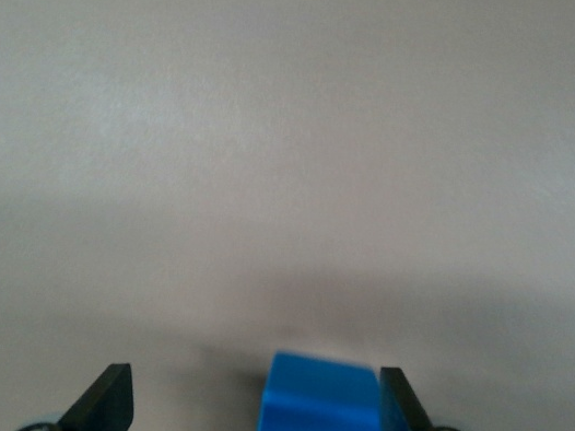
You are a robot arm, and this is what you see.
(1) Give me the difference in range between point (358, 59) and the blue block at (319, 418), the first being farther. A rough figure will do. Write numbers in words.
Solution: Four centimetres
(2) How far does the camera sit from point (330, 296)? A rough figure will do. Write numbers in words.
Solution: Twenty-one centimetres
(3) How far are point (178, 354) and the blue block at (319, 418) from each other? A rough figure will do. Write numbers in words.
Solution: Eight centimetres
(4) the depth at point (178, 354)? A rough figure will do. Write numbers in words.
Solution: Twenty-one centimetres
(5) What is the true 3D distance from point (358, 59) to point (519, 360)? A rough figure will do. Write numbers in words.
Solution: Seventeen centimetres
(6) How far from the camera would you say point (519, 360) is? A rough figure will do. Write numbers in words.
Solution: Twenty centimetres
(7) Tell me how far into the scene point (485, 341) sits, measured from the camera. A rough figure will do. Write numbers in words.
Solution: Twenty centimetres
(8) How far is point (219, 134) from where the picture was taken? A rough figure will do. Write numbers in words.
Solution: Twenty-one centimetres
